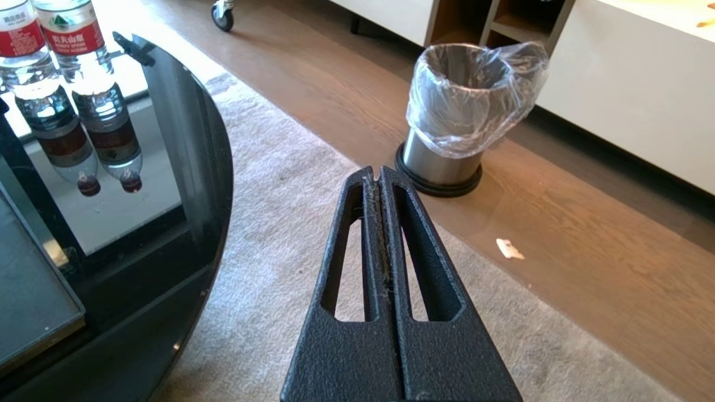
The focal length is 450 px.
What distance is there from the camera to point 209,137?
54.4 cm

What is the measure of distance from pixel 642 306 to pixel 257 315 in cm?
80.9

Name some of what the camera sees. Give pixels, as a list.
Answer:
- dark glass table [197, 180]

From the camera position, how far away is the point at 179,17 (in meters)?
1.70

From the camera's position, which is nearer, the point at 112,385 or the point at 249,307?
the point at 112,385

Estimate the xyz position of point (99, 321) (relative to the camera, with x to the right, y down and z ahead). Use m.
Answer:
(-0.201, 0.094, 0.342)

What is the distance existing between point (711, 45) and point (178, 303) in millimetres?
1099

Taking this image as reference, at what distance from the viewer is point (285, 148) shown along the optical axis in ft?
3.98

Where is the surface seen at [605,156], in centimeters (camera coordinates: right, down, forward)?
(69.8, -12.4, 132.2)

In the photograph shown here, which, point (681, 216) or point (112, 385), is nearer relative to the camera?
point (112, 385)

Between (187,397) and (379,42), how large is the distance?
1.35 metres

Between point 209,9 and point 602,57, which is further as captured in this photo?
point 209,9

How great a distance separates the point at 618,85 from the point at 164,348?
1.15m

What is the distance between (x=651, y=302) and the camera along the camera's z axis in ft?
3.28

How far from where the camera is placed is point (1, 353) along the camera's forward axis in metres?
0.31

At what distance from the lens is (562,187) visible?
122.0 centimetres

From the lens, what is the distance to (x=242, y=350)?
0.82 metres

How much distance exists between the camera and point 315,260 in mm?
981
